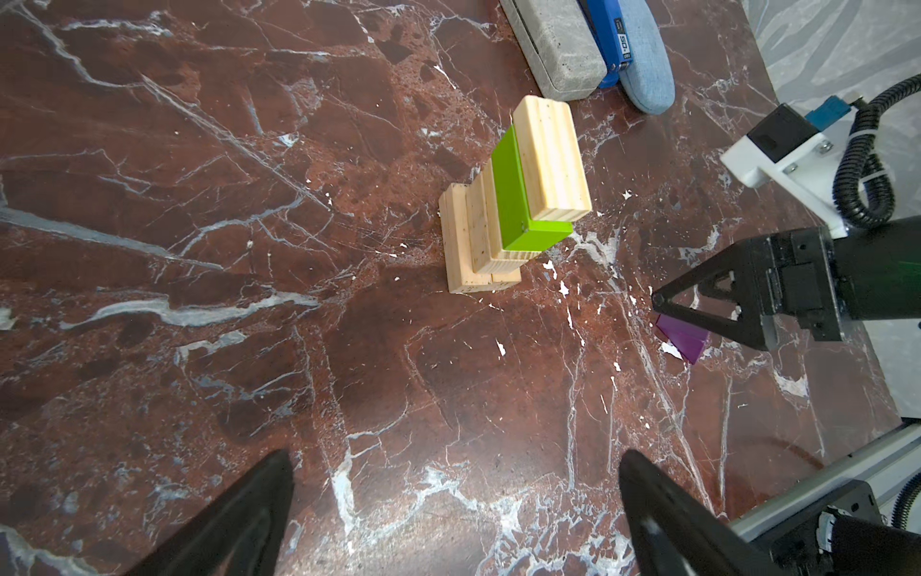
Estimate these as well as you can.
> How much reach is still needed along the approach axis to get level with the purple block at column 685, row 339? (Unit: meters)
0.197 meters more.
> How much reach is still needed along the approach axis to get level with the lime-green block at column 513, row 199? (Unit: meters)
0.120 meters more.
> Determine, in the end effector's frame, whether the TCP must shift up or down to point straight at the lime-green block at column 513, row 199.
Move the gripper up.
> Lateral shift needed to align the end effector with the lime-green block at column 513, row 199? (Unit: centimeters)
My estimate is 3.3 centimeters right.
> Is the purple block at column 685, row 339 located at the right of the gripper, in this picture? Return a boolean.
True
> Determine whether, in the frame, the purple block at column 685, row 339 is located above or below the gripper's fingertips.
The purple block at column 685, row 339 appears above the gripper's fingertips in the frame.
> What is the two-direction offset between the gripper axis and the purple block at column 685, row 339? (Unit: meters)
The gripper should go 0.225 meters right and 0.097 meters down.
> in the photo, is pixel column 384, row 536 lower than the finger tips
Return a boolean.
True.
